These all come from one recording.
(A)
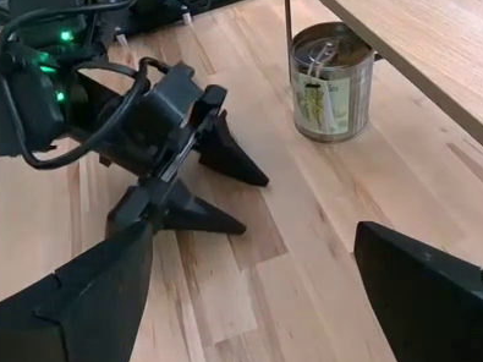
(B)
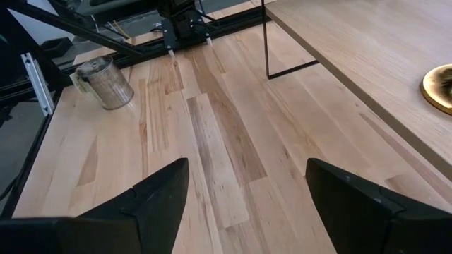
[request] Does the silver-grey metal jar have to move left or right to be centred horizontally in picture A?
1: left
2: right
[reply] 1: left
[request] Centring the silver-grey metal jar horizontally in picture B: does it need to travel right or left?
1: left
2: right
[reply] 2: right
